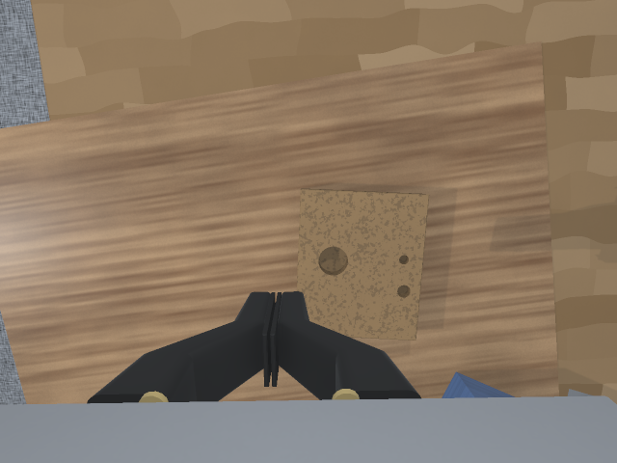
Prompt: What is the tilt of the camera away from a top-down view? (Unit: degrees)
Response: approx. 8 degrees

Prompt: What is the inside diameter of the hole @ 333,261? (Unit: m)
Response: approx. 0.016m

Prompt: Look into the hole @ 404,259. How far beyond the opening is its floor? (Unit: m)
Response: approx. 0.005m

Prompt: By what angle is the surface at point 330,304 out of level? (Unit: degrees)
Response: approx. 0 degrees

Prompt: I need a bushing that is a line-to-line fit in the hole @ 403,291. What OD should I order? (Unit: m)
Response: approx. 0.007m

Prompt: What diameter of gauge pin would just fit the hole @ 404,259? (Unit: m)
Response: approx. 0.005m

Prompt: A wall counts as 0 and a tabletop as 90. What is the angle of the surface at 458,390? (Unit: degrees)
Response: approx. 0 degrees

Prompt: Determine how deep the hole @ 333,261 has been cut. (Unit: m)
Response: approx. 0.008m

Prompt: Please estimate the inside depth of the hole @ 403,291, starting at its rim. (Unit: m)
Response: approx. 0.006m

